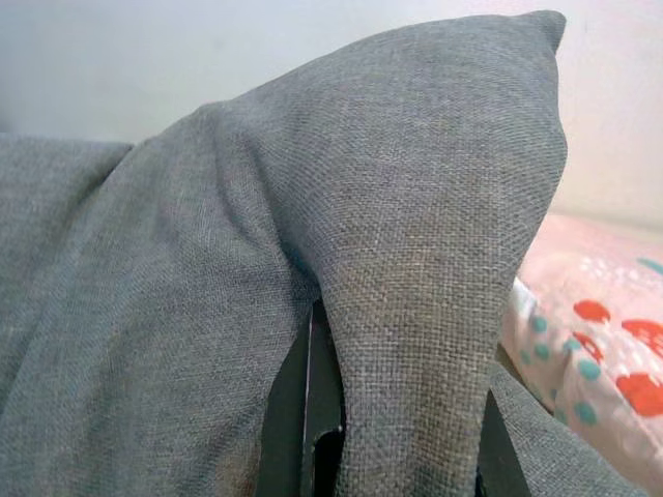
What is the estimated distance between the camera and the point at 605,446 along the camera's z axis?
287 millimetres

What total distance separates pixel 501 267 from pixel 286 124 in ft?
0.229

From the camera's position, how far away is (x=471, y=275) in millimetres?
72

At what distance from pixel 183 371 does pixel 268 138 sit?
0.215 ft

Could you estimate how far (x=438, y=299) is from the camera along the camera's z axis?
7.0 cm

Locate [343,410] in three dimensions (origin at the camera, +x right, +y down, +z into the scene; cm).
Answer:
(0.2, 2.6, 6.6)

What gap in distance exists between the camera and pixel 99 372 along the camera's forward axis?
105mm

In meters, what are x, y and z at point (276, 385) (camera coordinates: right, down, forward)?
(-0.009, 0.024, 0.072)

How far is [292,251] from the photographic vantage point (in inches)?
4.14

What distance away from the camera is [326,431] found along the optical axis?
6.3 centimetres

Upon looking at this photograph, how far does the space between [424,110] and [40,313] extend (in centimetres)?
11.8

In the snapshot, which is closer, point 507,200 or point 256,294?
point 507,200

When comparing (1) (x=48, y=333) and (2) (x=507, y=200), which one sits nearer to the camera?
(2) (x=507, y=200)

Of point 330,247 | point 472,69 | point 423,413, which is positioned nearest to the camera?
point 423,413

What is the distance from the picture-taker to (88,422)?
10.0 centimetres

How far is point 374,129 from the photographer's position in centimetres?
9.7

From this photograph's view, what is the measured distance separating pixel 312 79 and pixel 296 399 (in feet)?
0.299

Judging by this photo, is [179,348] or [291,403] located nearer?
[291,403]

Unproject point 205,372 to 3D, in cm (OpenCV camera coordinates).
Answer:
(-3.0, 3.1, 10.1)

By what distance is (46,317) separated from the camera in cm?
11.9

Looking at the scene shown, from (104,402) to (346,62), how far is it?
109 mm

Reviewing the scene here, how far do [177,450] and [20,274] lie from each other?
0.252 feet

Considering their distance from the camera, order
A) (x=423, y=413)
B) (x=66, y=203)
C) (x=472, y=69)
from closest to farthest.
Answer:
(x=423, y=413)
(x=472, y=69)
(x=66, y=203)
